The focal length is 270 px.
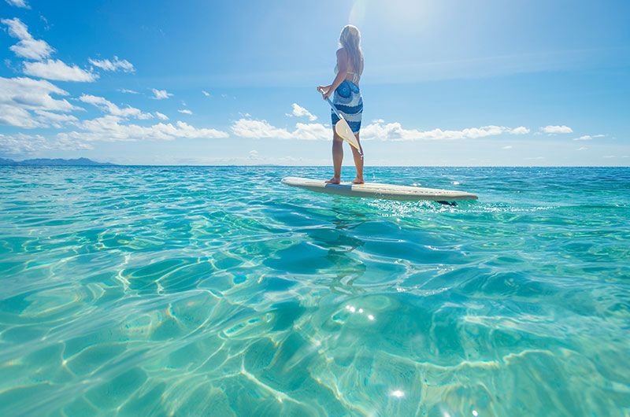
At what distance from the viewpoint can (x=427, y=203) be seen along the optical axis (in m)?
6.19

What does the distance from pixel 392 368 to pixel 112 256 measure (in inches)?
119

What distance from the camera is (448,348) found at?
59.5 inches

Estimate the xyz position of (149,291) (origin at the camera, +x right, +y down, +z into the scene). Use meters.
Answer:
(-1.37, 0.68, 2.25)

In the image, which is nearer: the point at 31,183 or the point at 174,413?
the point at 174,413

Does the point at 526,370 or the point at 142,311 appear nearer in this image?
the point at 526,370

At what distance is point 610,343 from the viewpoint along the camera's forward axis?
1483 mm

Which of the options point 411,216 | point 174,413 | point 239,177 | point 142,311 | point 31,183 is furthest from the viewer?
point 239,177

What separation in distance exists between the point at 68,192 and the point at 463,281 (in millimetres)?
10382

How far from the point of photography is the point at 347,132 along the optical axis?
17.8 feet

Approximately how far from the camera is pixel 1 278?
2.42m

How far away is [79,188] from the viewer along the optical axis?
9.20 meters

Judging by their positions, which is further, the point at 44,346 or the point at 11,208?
the point at 11,208

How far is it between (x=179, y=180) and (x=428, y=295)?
12.7 m

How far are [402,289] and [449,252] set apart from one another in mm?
1161

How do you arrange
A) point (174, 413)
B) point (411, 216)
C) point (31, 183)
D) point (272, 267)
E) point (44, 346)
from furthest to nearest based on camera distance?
1. point (31, 183)
2. point (411, 216)
3. point (272, 267)
4. point (44, 346)
5. point (174, 413)

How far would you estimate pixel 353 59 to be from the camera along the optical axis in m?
5.43

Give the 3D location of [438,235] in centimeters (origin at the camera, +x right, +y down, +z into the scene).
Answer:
(164, 36, 364)

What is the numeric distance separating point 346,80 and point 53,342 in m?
5.57

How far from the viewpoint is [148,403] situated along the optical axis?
49.7 inches

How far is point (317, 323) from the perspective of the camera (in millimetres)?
1743

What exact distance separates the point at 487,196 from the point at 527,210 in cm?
255

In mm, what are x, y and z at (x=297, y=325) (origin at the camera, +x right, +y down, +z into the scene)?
(-113, 745, 1742)
